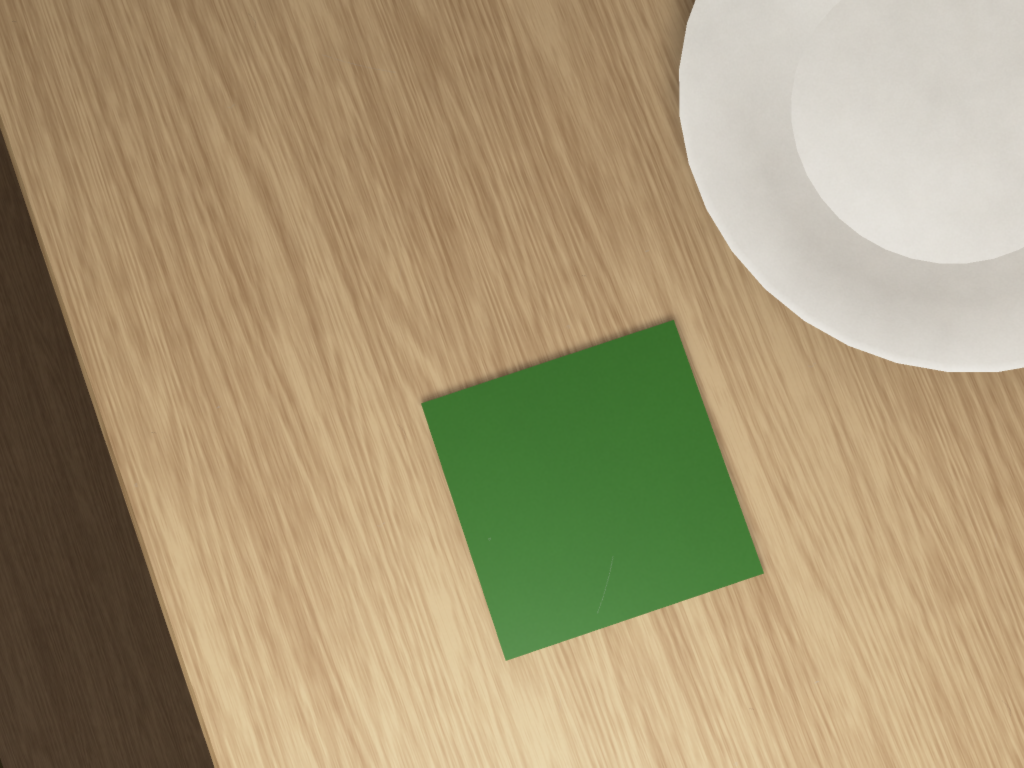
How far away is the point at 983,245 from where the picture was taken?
23.14 inches

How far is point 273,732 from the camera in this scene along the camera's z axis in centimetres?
56.7

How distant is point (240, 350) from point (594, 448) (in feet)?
0.43

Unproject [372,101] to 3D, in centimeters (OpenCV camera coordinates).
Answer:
(-5.1, -10.3, 60.1)

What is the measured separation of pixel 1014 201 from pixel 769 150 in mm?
90

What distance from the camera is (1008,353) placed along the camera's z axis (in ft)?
1.85

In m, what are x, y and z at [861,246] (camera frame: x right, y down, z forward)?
(0.124, -0.049, 0.586)

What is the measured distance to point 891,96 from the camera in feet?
1.96

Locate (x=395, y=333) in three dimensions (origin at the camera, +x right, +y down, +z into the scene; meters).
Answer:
(-0.041, -0.018, 0.588)

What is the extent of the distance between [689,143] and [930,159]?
0.09 m

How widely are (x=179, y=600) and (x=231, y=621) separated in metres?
0.02

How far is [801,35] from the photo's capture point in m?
0.60

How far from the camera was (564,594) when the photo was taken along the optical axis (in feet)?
1.87

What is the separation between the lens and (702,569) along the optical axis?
1.877ft

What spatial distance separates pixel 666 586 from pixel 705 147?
15.3 cm

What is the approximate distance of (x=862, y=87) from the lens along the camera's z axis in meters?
0.60

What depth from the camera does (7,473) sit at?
123.5cm

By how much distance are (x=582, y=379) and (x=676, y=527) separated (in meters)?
0.06
